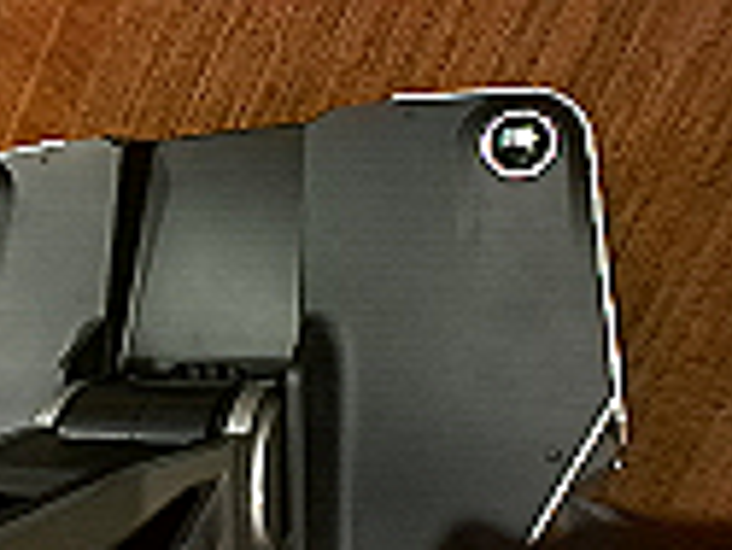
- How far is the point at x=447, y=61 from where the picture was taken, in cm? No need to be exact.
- Looks like 71 centimetres.
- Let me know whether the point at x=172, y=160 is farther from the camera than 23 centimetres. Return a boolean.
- True
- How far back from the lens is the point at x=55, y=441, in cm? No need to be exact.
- Approximately 32 centimetres.
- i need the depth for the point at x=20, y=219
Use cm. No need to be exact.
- 50 centimetres from the camera.
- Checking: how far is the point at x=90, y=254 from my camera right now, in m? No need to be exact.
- I'd estimate 0.48 metres.
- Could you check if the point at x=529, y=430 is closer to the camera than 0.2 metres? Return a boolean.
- False
